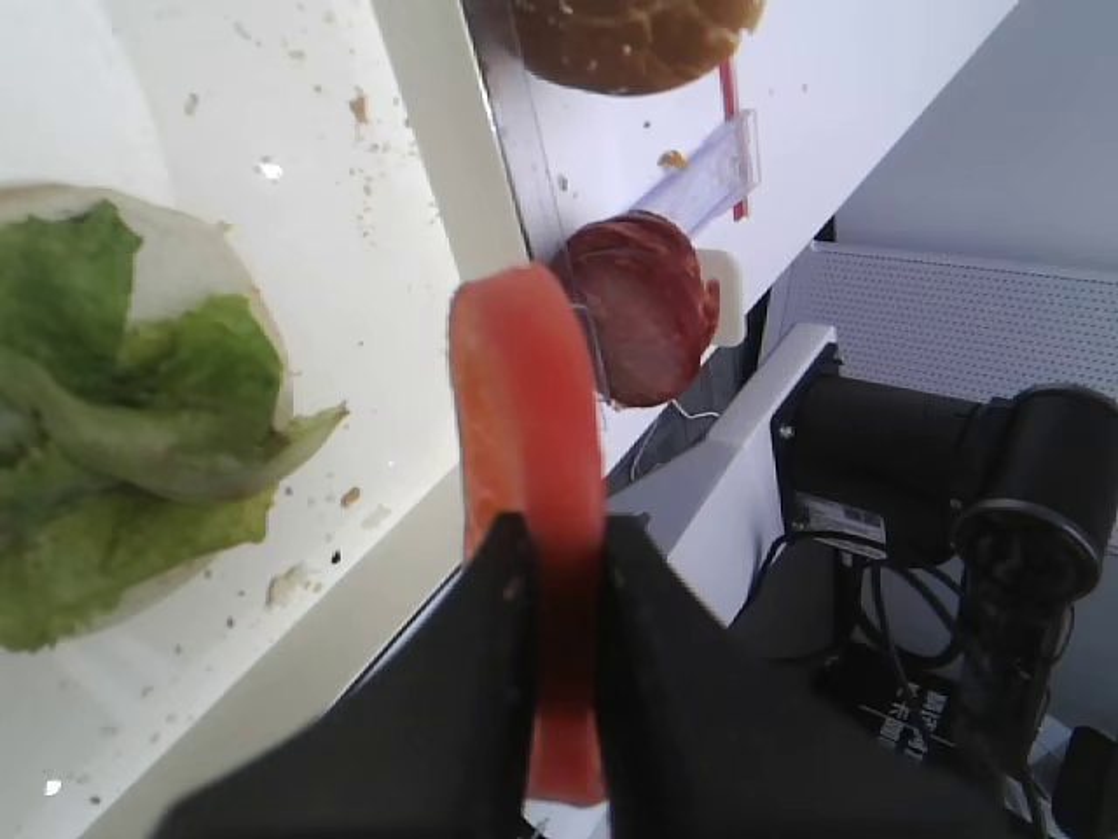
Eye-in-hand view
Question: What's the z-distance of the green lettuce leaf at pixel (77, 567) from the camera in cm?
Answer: 16.9

